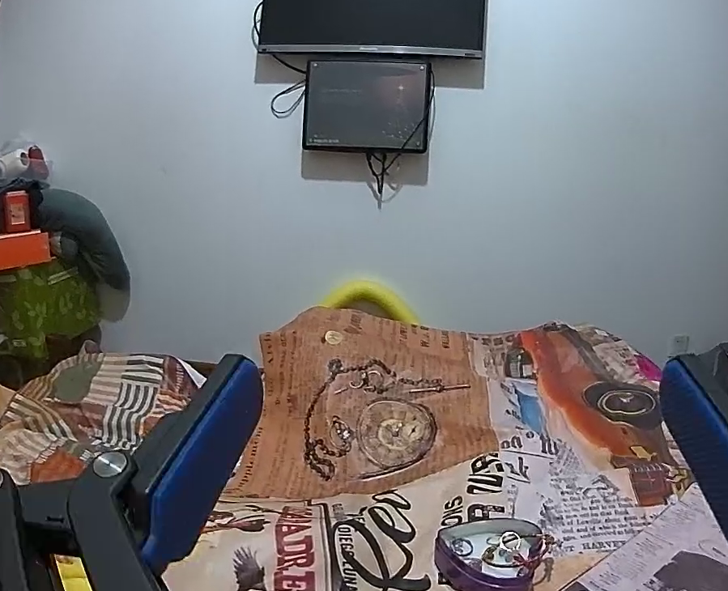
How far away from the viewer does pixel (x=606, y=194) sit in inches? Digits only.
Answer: 60.9
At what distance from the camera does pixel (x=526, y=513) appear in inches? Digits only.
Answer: 19.5
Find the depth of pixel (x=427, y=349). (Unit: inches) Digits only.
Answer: 39.0
